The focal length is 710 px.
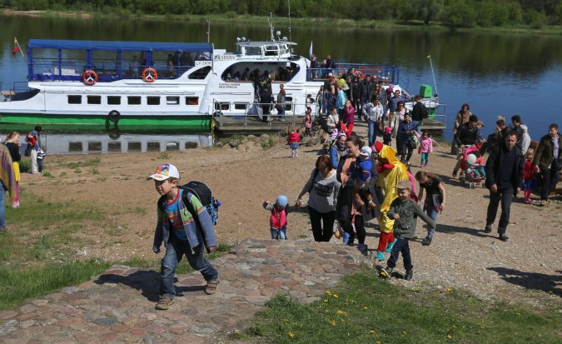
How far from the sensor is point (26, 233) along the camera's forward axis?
13905 millimetres

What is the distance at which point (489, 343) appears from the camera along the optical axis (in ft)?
27.4

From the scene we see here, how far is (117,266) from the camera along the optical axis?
10.3 meters

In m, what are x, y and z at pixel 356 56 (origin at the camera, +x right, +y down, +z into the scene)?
(7.37, -11.25, 68.41)

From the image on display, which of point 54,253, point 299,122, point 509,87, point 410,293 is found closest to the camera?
point 410,293

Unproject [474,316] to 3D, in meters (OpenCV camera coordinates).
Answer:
(2.60, 1.94, 9.53)

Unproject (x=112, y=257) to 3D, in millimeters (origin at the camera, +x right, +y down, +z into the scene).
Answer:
(-3007, 1532, 12908)

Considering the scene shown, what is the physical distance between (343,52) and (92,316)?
66.4 m

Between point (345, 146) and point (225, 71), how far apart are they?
2064 centimetres

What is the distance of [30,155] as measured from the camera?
2427cm

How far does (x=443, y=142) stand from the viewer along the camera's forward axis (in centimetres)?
3016

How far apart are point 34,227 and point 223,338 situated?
7.88 m

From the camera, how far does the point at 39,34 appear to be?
76.6 m

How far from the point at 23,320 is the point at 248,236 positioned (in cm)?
703

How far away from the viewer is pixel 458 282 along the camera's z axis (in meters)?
11.4

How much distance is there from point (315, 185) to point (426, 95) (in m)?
23.1

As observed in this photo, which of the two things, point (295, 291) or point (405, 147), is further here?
point (405, 147)

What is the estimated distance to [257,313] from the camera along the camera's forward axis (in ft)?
27.7

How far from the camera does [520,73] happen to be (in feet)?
206

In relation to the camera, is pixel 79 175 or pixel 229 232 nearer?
pixel 229 232

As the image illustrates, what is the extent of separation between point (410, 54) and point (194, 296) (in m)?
68.0

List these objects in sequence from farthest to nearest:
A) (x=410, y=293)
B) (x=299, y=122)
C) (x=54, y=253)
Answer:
(x=299, y=122) > (x=54, y=253) > (x=410, y=293)

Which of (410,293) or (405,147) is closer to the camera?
(410,293)
